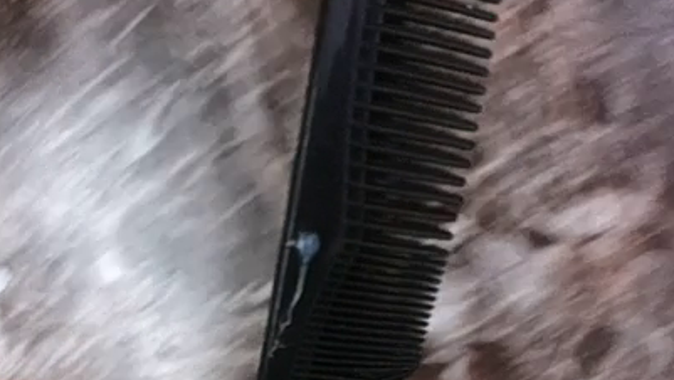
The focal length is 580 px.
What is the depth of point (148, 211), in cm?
8.7
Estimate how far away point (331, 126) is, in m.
0.076
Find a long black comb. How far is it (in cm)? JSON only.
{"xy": [399, 61], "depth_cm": 7.5}
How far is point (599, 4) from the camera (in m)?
0.072
